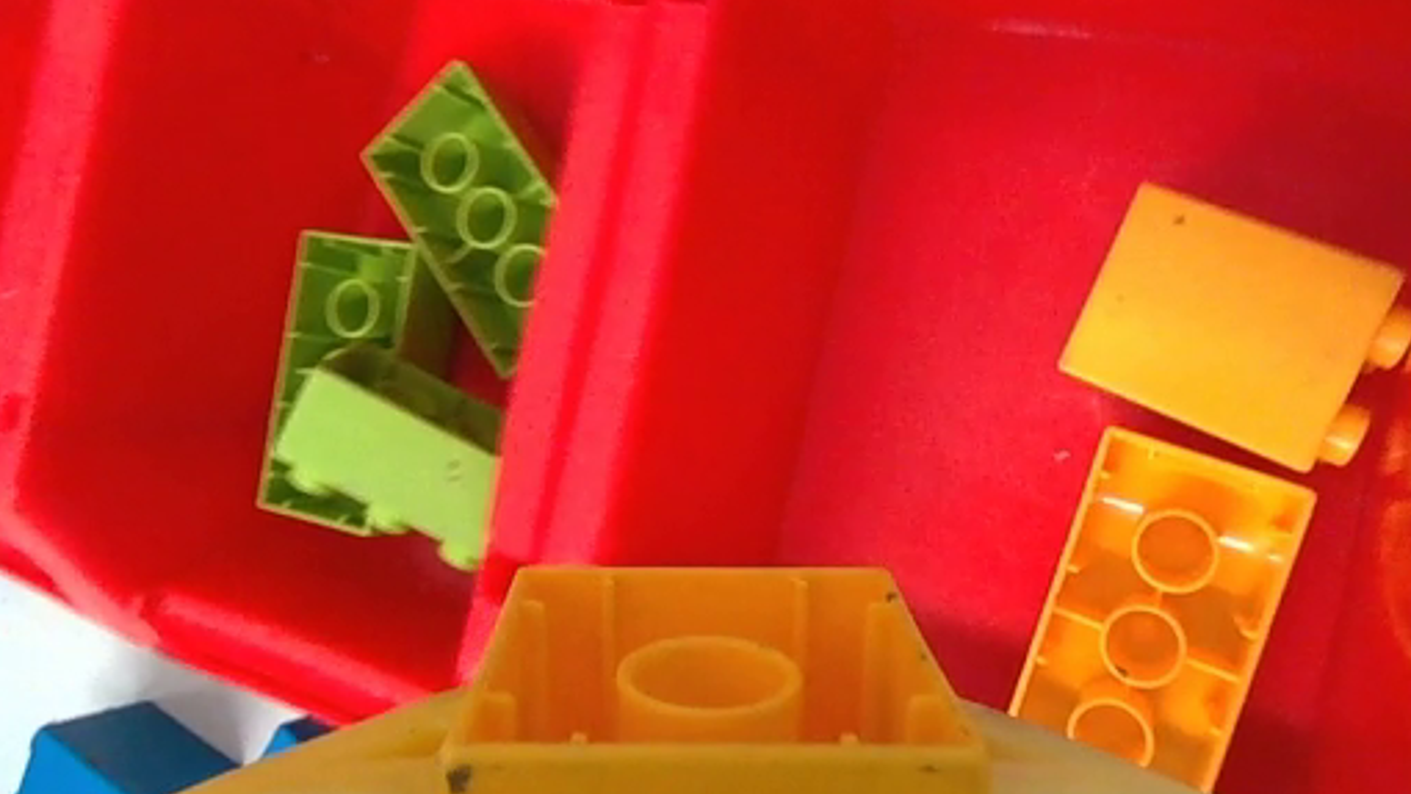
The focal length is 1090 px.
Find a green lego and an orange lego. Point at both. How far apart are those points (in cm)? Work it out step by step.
Green lego: pixel (452, 164), depth: about 23.9 cm
Orange lego: pixel (1182, 538), depth: about 17.6 cm
Difference in the image plane: about 15.0 cm
Depth difference = 23.9 - 17.6 = 6.3 cm
Total distance = sqrt(difference in the image plane^2 + depth difference^2) = sqrt(15.0^2 + 6.3^2) = 16.3 cm
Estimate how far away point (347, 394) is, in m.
0.200
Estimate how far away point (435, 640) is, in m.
0.225
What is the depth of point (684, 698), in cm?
8.2
